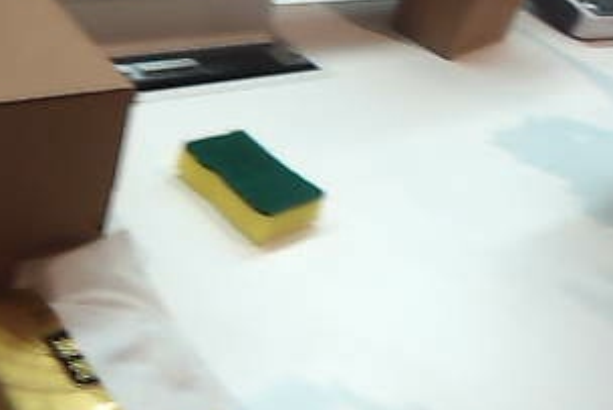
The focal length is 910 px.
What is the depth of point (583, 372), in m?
0.67
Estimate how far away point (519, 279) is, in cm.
75.0
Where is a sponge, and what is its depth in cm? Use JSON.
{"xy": [263, 196], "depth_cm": 69.2}
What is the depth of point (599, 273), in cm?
79.2
